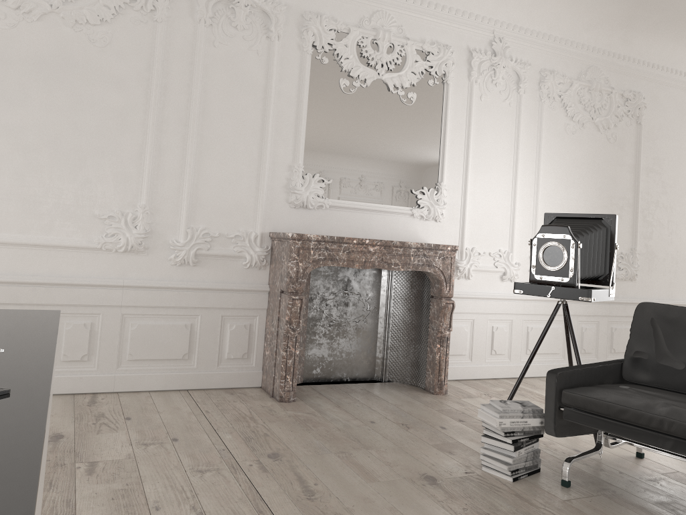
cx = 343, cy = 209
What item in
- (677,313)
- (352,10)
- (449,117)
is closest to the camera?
(677,313)

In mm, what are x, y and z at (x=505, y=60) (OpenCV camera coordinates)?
(1579, -1450, 5755)

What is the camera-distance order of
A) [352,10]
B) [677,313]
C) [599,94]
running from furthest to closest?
[599,94]
[352,10]
[677,313]

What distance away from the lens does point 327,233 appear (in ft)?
16.4

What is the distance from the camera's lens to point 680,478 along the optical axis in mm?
3357

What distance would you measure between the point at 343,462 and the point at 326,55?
128 inches

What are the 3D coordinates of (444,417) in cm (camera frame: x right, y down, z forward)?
(73, 149, 425)

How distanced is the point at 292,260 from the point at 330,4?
225cm

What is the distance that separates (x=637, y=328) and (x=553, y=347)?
247 cm

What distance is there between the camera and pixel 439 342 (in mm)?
4929

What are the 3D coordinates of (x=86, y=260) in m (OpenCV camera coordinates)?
(-1.83, 0.36, 4.22)

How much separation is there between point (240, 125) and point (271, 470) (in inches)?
104

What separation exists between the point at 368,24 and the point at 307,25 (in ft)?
2.00

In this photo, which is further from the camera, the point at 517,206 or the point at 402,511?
the point at 517,206

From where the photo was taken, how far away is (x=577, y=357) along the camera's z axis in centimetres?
383

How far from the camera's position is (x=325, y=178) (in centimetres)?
501

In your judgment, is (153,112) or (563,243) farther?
(153,112)

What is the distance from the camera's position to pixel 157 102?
443 centimetres

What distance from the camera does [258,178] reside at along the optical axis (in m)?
4.77

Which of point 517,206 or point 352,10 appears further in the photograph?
point 517,206

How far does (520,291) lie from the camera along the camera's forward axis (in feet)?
13.0

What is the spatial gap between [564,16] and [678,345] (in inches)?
150

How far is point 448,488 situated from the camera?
9.78 feet
